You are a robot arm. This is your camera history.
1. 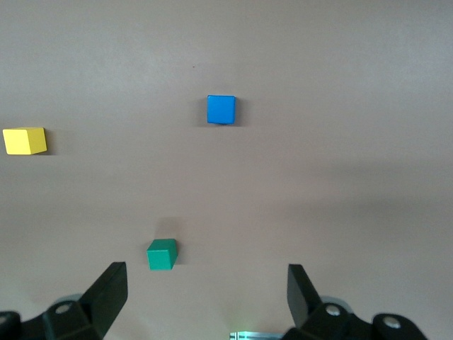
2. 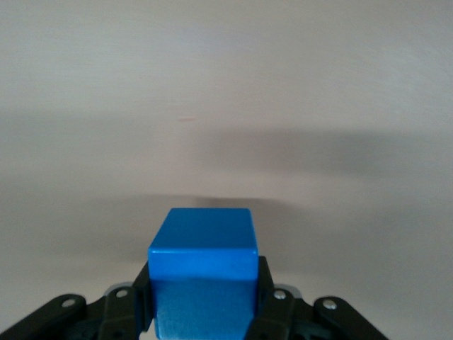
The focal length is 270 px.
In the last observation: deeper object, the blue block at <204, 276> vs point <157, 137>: Point <157, 137>
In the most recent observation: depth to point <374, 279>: 21.6 centimetres
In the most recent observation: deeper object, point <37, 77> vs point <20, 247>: Point <20, 247>
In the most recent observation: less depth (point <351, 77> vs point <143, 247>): Point <351, 77>
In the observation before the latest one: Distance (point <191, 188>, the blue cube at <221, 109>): 18.5 centimetres
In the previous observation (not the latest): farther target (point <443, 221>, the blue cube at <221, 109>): Point <443, 221>
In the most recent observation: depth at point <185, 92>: 18.4 centimetres
